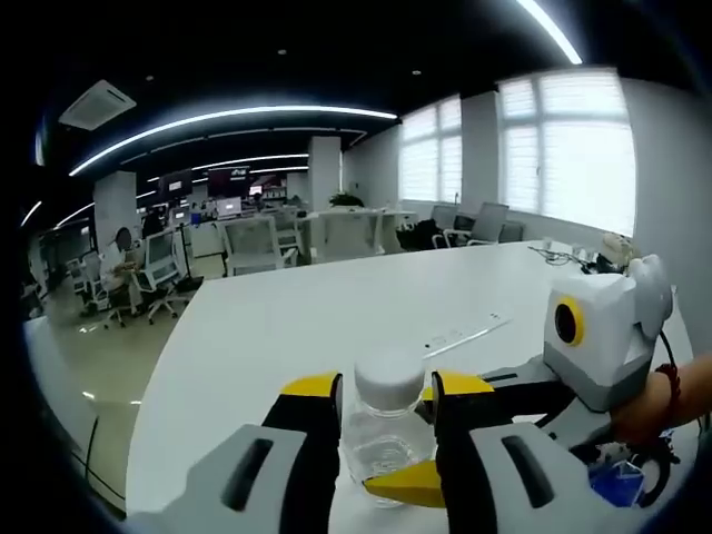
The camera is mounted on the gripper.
Compute the norm of the vector from the point at (186, 257) to the point at (317, 223). Answer in feet.
7.7 ft

Compute the norm of the vector from the point at (426, 309) to the point at (324, 355). Answer in feet.
0.9 ft

Compute the norm of the vector from the point at (467, 160) to the point at (248, 115). Answer in feet.
12.9 ft

How much larger is the depth of the point at (248, 115) than that of the point at (317, 223)? Answer in feet.
4.5 ft

How far back from the lens is the point at (324, 355)? Answer in feet.
1.2 ft

